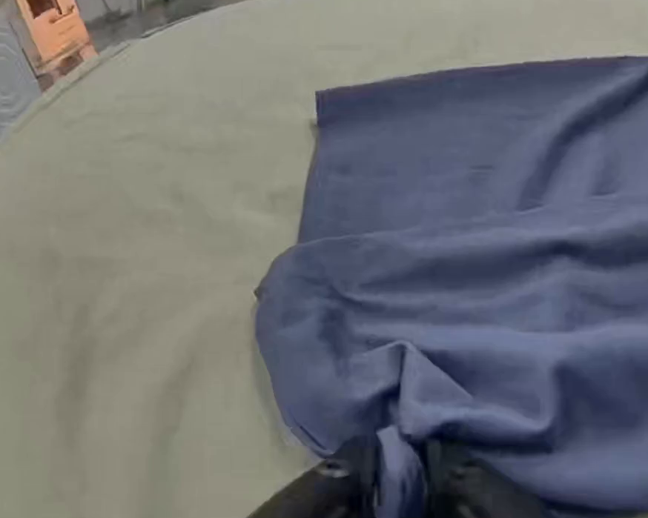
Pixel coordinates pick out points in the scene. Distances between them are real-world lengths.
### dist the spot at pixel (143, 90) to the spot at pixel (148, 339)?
45.9 cm.

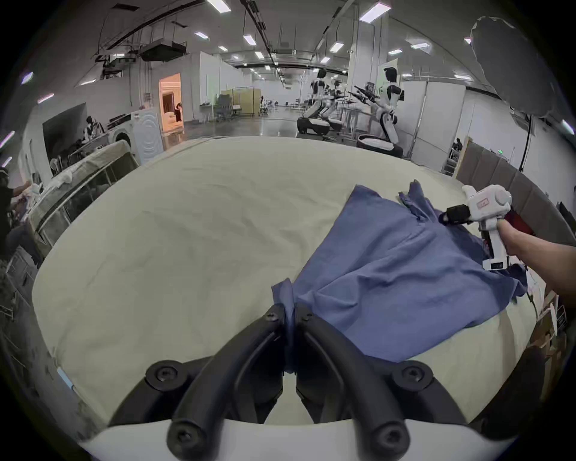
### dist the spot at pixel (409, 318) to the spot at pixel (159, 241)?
38.2 cm.

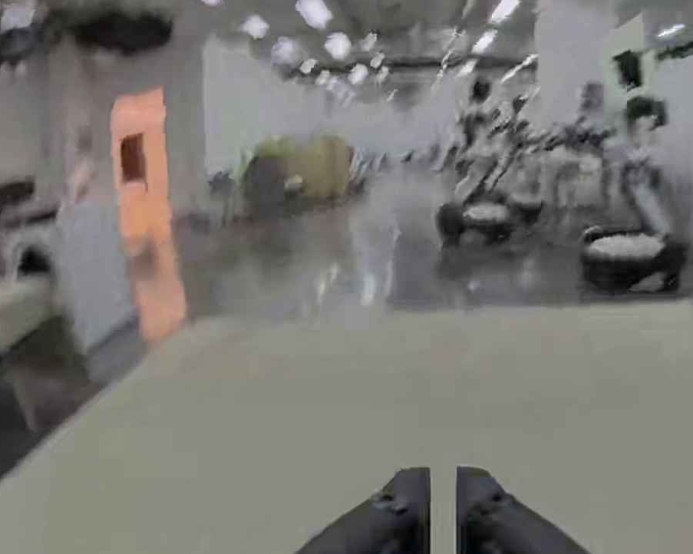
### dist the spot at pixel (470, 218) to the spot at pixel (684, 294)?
198.8 cm.

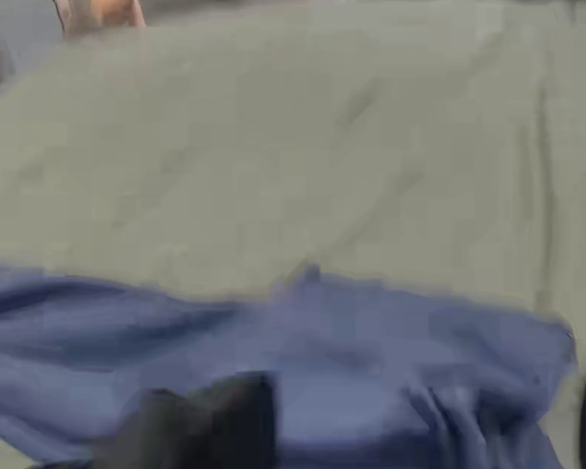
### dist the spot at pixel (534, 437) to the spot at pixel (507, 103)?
40.5 cm.

